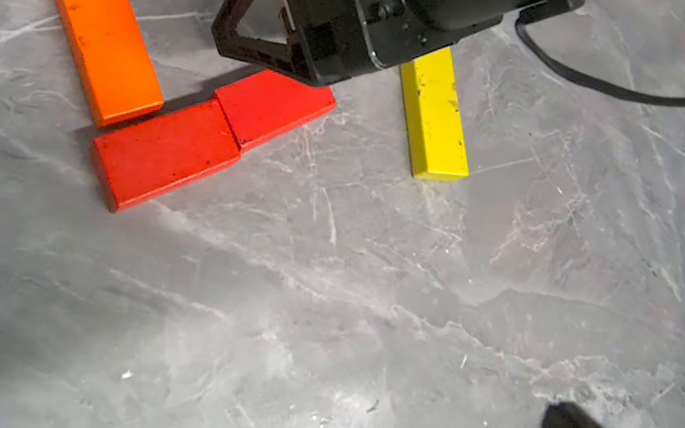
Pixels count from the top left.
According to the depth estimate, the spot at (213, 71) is 11 in from the camera.
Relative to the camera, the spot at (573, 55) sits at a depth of 17 in.
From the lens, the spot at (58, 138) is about 9 in away.
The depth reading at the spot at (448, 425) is 12 in.
